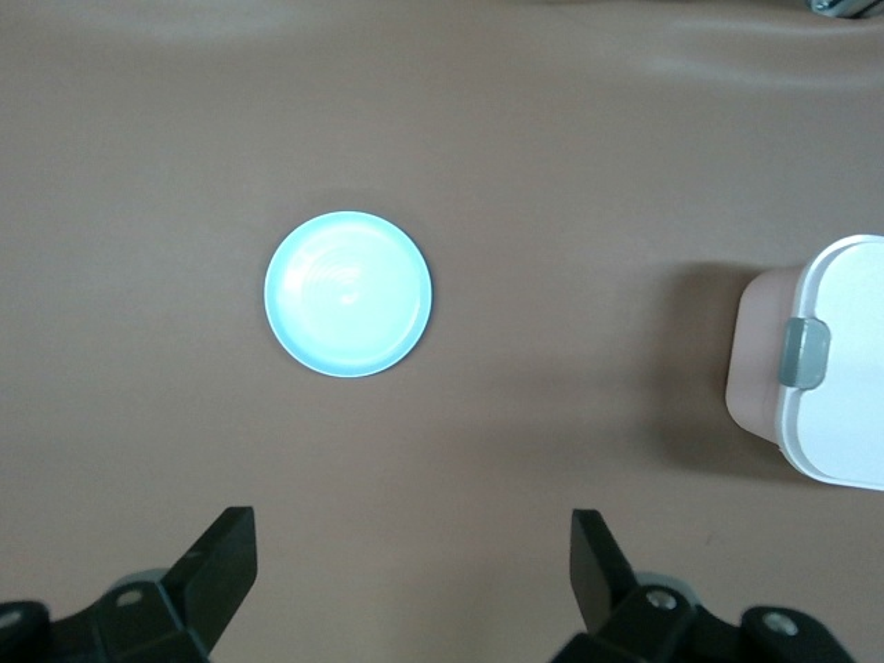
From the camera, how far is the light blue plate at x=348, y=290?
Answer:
60.9 cm
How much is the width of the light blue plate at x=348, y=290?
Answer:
18.4 cm
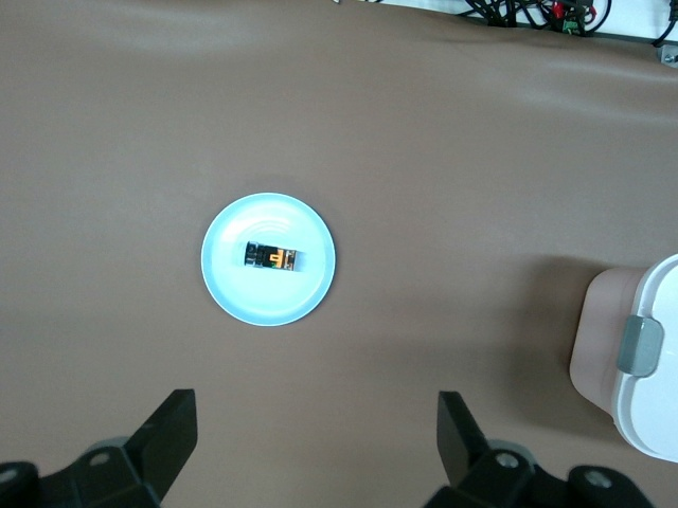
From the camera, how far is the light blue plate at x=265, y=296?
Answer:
58.3 cm
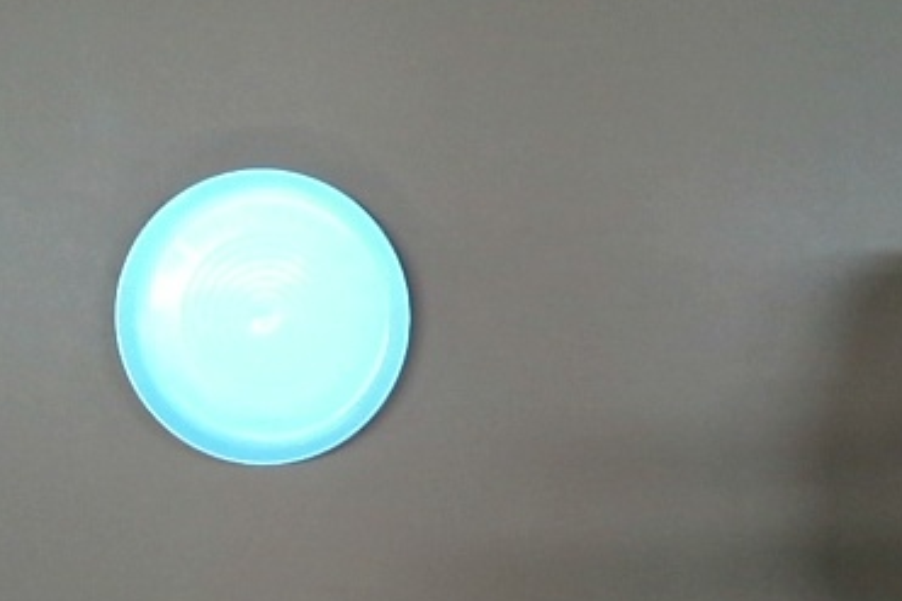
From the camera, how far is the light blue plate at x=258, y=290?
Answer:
60.1 cm
